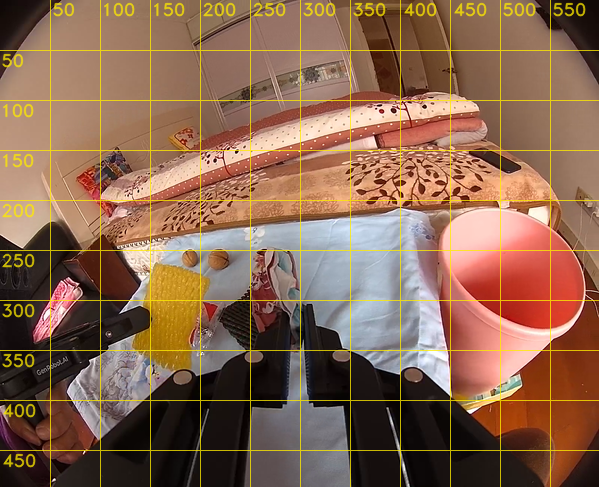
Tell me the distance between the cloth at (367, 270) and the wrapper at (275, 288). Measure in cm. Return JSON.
{"answer_cm": 19.3}
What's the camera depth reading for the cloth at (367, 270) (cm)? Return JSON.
{"answer_cm": 28.8}
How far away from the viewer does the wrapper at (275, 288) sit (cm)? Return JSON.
{"answer_cm": 12.4}
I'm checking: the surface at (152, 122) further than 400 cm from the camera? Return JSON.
{"answer": false}
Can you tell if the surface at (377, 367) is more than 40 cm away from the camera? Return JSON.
{"answer": false}
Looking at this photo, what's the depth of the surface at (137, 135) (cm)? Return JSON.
{"answer_cm": 135.7}
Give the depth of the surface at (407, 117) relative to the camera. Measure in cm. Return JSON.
{"answer_cm": 50.2}
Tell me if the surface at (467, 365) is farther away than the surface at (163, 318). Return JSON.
{"answer": true}
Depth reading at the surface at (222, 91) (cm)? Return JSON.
{"answer_cm": 228.2}
